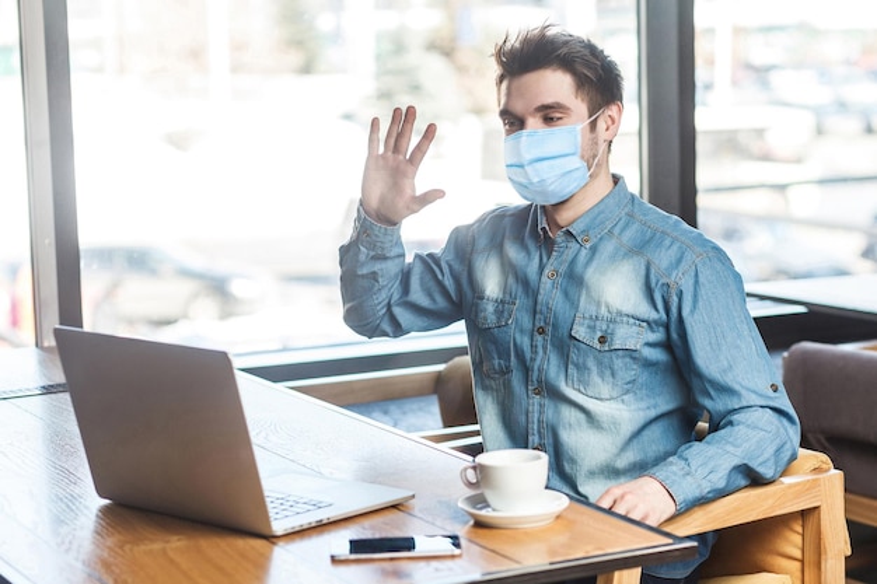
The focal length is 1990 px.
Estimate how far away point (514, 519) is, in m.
2.601
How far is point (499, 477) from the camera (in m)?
2.603
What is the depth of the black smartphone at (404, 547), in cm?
252.4
